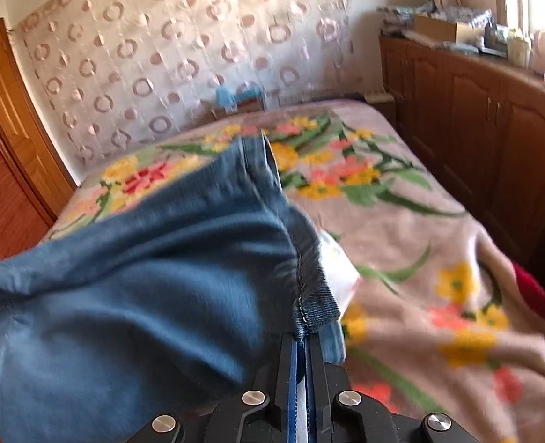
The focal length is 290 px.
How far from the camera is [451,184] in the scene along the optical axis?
4.073 ft

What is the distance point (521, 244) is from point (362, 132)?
0.714 m

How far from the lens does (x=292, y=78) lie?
5.520ft

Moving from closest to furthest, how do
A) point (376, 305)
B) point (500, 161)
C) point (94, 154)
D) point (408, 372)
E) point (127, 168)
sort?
point (408, 372) < point (376, 305) < point (500, 161) < point (127, 168) < point (94, 154)

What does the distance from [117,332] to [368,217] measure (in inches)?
20.59

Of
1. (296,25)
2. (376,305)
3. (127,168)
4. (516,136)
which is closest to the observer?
(376,305)

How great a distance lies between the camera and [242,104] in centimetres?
163.8

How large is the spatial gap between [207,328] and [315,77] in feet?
6.006

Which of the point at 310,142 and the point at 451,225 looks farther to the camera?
the point at 310,142

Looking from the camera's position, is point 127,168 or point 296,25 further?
point 296,25

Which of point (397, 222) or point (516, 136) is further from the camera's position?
point (516, 136)

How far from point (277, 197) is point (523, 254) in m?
1.073

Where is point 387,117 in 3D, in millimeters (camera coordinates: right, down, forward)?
(711, -692, 1693)

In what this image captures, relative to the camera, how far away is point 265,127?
44.02 inches

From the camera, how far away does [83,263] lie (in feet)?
0.685

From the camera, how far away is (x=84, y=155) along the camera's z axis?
1.851 meters

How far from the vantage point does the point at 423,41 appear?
1094 millimetres

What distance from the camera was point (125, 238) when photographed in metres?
0.211

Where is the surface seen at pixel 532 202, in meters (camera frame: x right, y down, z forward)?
(0.857, -0.110, 0.695)

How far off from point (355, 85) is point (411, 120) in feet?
1.451

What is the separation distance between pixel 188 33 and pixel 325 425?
193.9 cm

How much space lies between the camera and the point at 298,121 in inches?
43.04

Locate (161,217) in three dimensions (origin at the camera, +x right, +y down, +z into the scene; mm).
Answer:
(-85, -5, 216)
